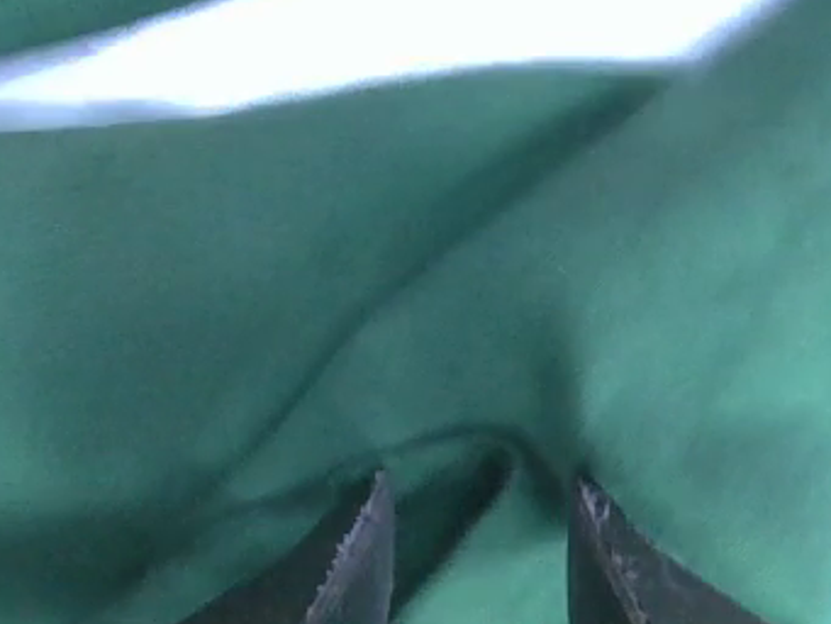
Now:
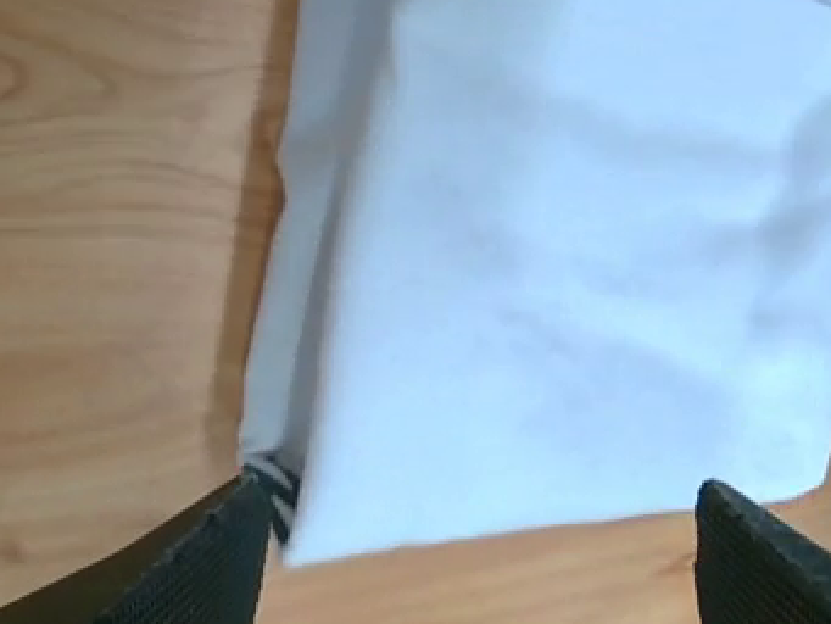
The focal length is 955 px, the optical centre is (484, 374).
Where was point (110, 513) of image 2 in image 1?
out of view
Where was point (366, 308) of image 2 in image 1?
out of view
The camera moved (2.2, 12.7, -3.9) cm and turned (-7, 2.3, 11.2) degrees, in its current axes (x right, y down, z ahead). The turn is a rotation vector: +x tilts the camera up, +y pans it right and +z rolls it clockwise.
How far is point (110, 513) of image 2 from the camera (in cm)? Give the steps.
In image 1: out of view, so can't triangulate
Estimated depth ≈ 26.1 cm
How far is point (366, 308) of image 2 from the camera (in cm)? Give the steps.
In image 1: out of view, so can't triangulate
Estimated depth ≈ 22.8 cm
